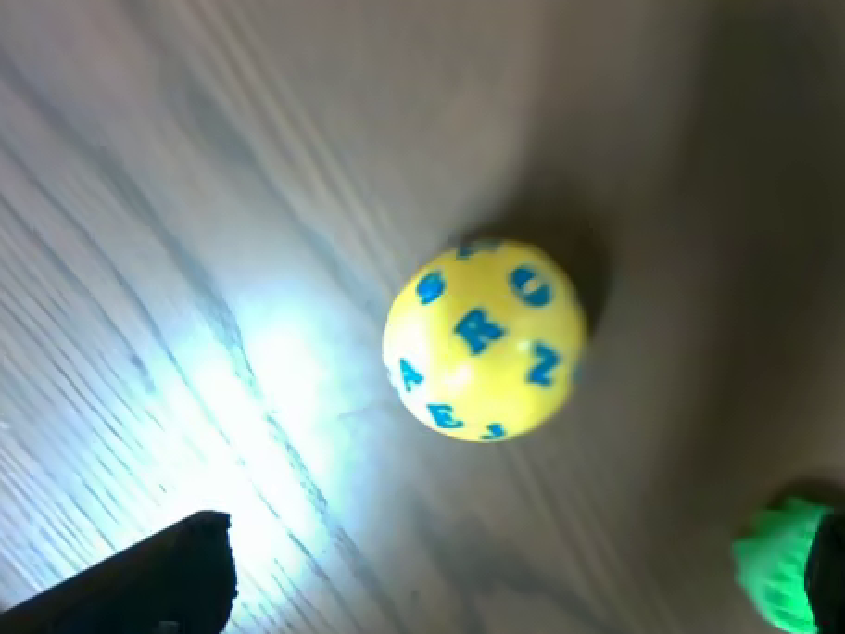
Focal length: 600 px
**How should the TCP move vertically in its camera image, up or down, to point straight at the green round toy?**
That's a move down.

**How far must the fingertips go to be at the yellow ball?**
8.3 cm.

**How far in front of the tool tip does the green round toy sit along the tool axis, ignoring sideways offset?**
Approx. 10.5 cm.

